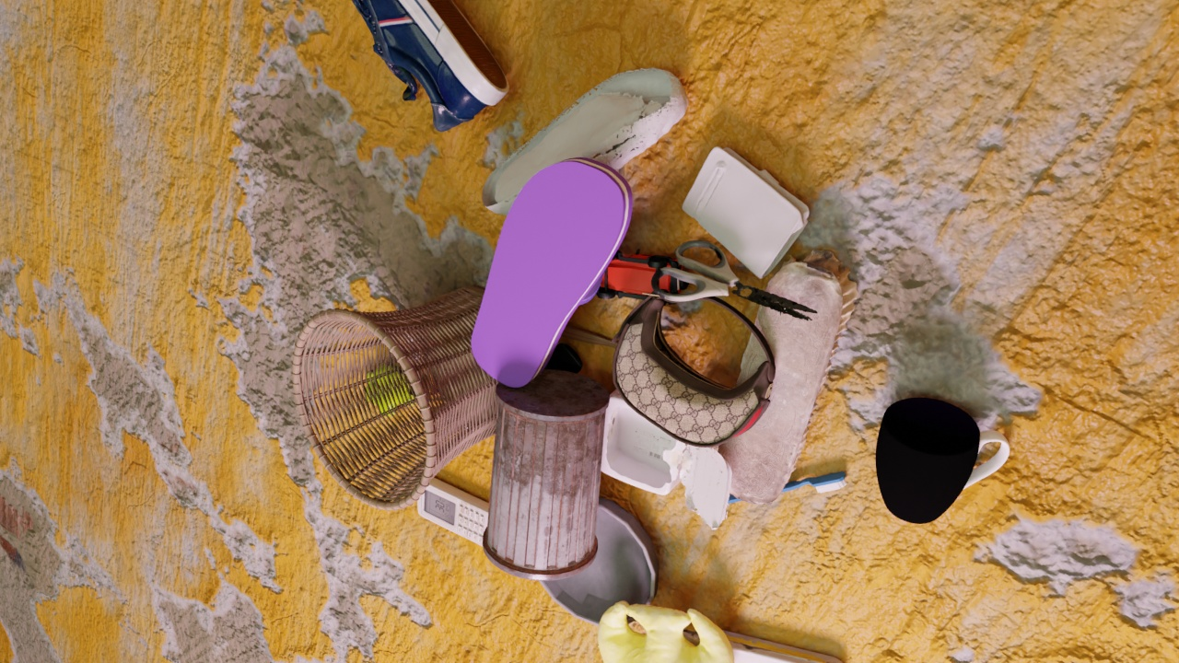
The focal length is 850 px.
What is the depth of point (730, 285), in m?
0.796
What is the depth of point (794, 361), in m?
0.815
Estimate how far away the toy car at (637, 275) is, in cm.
88.7
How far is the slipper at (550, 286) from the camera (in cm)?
85.3
